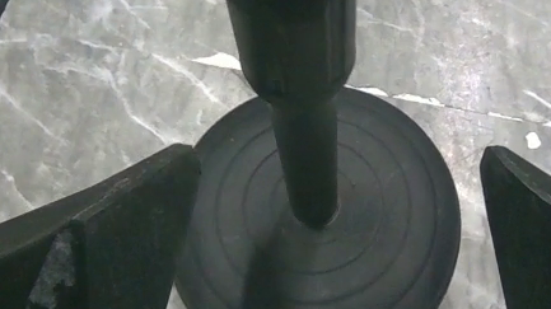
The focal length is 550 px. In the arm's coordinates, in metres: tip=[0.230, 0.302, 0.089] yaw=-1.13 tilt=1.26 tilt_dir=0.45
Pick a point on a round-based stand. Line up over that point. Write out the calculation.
Round-based stand: pixel (311, 300)
Where the gripper would land: (344, 199)
Gap right in the image ≈ -0.011 m
Gap up in the image ≈ -0.033 m
Image right, in the arm's axes = (cos(yaw), sin(yaw)) = (cos(-1.13), sin(-1.13)) = (0.427, -0.904)
Image up, in the arm's axes = (-sin(yaw), cos(yaw)) = (0.904, 0.427)
Move = gap right · image right + gap up · image up = -0.011 · (0.427, -0.904) + (-0.033) · (0.904, 0.427) = (-0.035, -0.004) m
Goal = tip + move = (0.230, 0.302) + (-0.035, -0.004) = (0.195, 0.298) m
Length of the move = √((-0.035)² + (-0.004)²) = 0.035 m
Lined up to begin with (within 0.02 m)? 0.035 ≥ 0.02, so no
